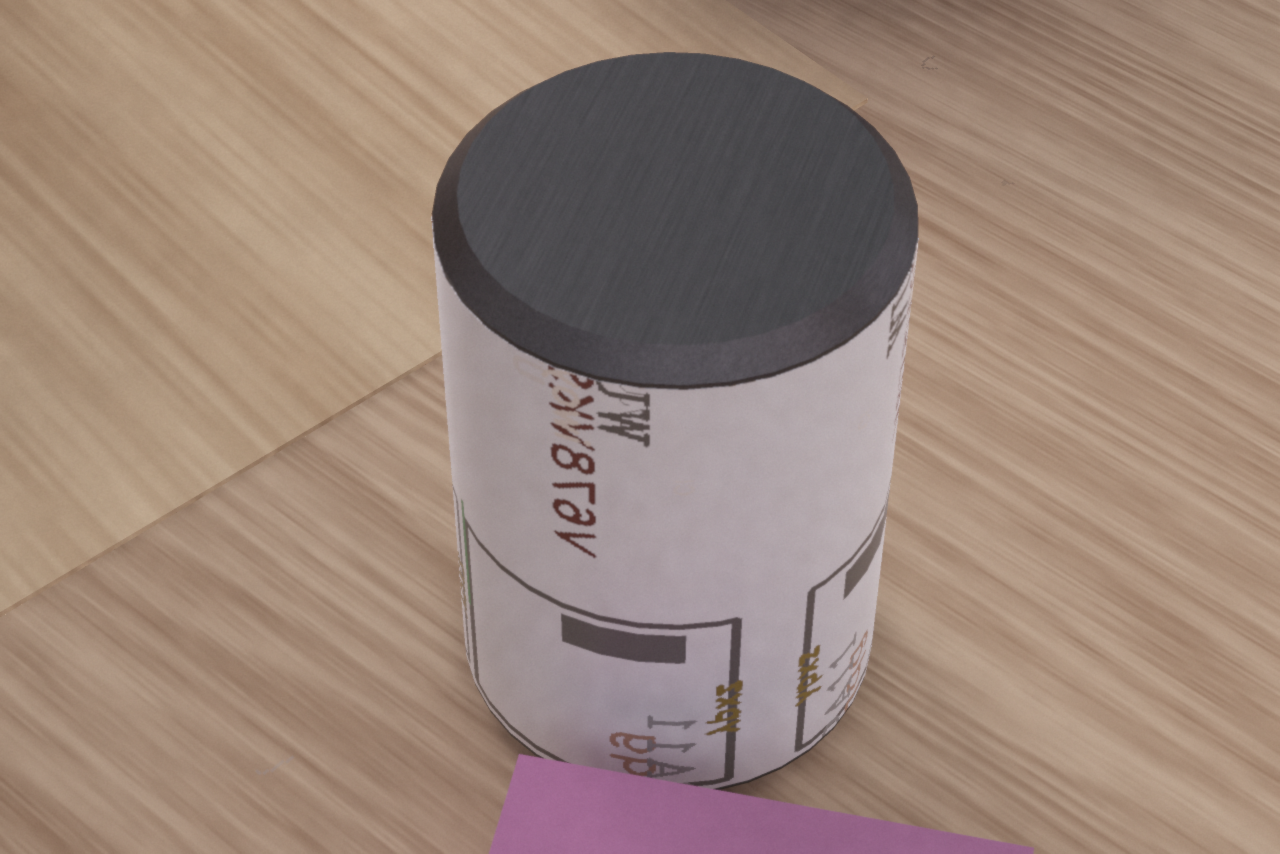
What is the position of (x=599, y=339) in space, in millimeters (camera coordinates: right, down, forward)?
(-6, -12, 353)

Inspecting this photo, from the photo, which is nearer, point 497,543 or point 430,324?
point 497,543

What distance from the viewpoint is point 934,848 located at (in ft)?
1.286

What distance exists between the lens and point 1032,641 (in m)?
0.455

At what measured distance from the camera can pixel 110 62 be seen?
1.856ft

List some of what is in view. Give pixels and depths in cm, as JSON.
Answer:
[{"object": "can", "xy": [672, 409], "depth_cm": 35.6}]

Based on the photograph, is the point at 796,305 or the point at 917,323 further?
the point at 917,323

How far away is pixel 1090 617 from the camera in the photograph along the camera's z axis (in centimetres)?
45.9

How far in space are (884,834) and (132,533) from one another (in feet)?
0.530

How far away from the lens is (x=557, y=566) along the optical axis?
38.9cm

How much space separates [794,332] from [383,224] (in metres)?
0.193

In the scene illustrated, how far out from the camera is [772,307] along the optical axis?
35.7cm

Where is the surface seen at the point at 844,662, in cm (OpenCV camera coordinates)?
(3.5, 4.0, 42.4)

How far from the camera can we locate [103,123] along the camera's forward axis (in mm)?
551

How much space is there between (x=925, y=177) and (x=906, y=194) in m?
0.167

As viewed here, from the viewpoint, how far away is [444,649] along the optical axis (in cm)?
45.3

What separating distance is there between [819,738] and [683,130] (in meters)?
0.115

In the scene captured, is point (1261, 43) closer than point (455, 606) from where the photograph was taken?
No
